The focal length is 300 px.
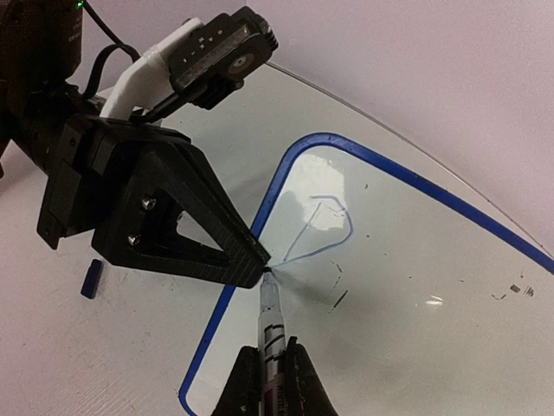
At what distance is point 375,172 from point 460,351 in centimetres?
10.2

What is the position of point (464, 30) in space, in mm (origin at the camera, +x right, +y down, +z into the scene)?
(316, -290, 354)

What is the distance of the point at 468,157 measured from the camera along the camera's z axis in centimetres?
46.8

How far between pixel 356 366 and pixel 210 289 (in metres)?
0.179

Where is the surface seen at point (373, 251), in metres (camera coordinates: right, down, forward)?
(0.044, 0.018, 0.121)

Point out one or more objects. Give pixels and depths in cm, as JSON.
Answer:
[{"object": "marker", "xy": [272, 325], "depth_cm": 10.2}]

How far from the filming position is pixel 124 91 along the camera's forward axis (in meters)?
0.122

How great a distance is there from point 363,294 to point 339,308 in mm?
13

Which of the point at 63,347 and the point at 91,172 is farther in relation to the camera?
the point at 63,347

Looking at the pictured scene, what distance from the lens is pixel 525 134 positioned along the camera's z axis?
0.364 metres

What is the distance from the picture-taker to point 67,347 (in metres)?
0.214

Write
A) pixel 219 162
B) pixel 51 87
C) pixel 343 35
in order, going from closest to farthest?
pixel 51 87
pixel 219 162
pixel 343 35

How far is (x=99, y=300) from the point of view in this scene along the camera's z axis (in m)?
0.252

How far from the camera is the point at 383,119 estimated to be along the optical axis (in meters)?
0.565

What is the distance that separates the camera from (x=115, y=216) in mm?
131

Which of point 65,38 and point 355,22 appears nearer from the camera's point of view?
point 65,38

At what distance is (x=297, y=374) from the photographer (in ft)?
0.239

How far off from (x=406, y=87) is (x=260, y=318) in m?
0.536
